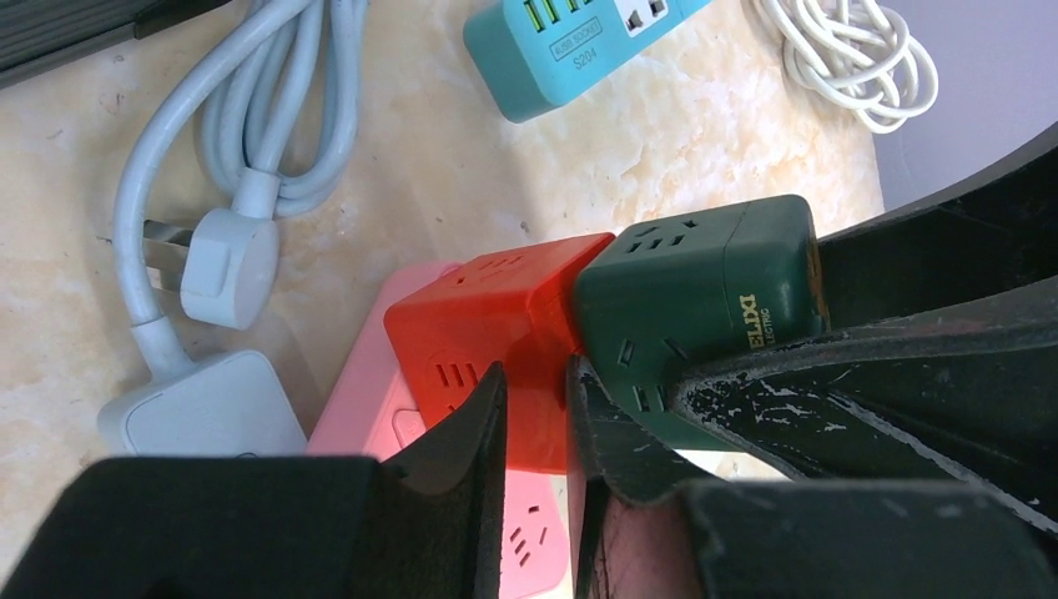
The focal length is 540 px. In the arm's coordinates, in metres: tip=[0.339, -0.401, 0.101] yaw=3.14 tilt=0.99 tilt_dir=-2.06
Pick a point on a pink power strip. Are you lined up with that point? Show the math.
Pink power strip: at (368, 424)
Spot straight below the gripper: (538, 369)
Error right in the image ≈ -0.033 m
Error up in the image ≈ -0.020 m
Image right, in the arm's axes = (cos(yaw), sin(yaw)) = (cos(3.14), sin(3.14)) = (-1.000, 0.002)
Image up, in the arm's axes = (-sin(yaw), cos(yaw)) = (-0.002, -1.000)
Move = error right * image right + error up * image up = -0.033 * (-1.000, 0.002) + (-0.020) * (-0.002, -1.000) = (0.033, 0.020) m
New position = tip + move = (0.339, -0.401) + (0.033, 0.020) = (0.372, -0.381) m
Length of the move = sqrt(0.033^2 + 0.020^2) = 0.039 m
Lined up (within 0.02 m)? 0.039 >= 0.02, so no
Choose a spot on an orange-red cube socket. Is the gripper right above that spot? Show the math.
Orange-red cube socket: at (490, 315)
Spot straight below the gripper: (538, 369)
Error right in the image ≈ -0.011 m
Error up in the image ≈ 0.015 m
Image right, in the arm's axes = (cos(yaw), sin(yaw)) = (cos(3.14), sin(3.14)) = (-1.000, 0.002)
Image up, in the arm's axes = (-sin(yaw), cos(yaw)) = (-0.002, -1.000)
Move = error right * image right + error up * image up = -0.011 * (-1.000, 0.002) + 0.015 * (-0.002, -1.000) = (0.011, -0.015) m
New position = tip + move = (0.339, -0.401) + (0.011, -0.015) = (0.350, -0.416) m
Length of the move = sqrt(0.011^2 + (-0.015)^2) = 0.019 m
Lined up (within 0.02 m)? 0.019 < 0.02, so yes
